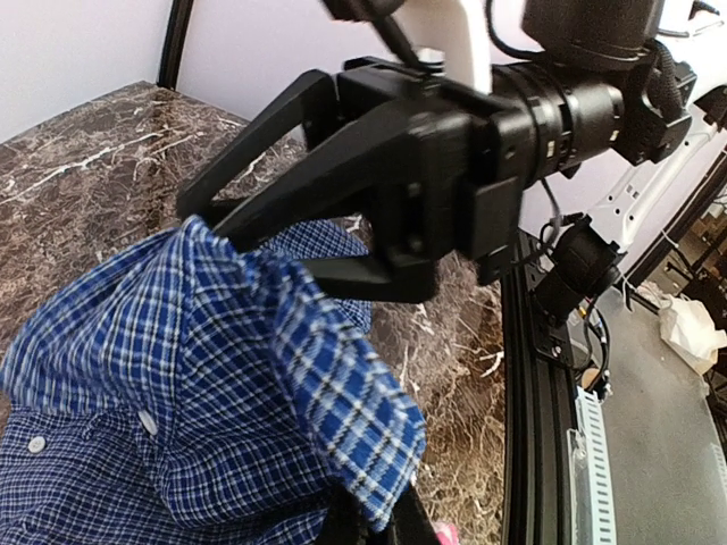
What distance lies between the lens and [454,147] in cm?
10.6

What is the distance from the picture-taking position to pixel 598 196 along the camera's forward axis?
0.59 m

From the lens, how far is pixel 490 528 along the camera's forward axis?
261 mm

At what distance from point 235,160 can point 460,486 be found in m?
0.30

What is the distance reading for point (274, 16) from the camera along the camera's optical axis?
554 mm

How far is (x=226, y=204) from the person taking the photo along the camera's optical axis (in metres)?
0.15

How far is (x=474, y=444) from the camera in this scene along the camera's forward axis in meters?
0.32

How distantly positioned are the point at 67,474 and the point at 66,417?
36mm

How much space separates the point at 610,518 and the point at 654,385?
1.007 ft

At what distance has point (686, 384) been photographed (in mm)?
535

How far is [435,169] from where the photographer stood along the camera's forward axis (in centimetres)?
10.6

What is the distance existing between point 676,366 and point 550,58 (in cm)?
73.1

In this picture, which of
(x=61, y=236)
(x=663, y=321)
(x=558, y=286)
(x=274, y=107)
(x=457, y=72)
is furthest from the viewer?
(x=663, y=321)

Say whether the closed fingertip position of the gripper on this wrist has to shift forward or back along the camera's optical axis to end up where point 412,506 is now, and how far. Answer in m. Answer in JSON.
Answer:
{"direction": "back", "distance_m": 0.022}

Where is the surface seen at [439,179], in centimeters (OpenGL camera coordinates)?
(2.3, 2.6, -10.9)

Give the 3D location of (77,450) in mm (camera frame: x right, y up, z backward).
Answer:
(-171, -110, -178)

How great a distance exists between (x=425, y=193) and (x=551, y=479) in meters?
0.35

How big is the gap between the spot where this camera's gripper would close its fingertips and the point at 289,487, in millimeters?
61

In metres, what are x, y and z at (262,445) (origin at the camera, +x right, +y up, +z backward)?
(-0.038, -0.071, -0.143)

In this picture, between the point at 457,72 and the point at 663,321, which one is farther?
the point at 663,321

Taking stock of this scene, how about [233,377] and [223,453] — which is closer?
[233,377]

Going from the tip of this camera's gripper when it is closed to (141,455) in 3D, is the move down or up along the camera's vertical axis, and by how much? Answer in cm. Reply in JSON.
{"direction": "down", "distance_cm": 5.6}

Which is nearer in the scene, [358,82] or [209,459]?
[358,82]

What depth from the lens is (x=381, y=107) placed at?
0.11 meters

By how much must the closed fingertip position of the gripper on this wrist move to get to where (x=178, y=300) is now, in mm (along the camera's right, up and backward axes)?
(-58, 45, -21)

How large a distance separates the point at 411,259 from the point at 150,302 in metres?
0.09

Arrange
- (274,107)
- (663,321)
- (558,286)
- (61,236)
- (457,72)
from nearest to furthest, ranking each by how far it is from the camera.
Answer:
(457,72) → (274,107) → (61,236) → (558,286) → (663,321)
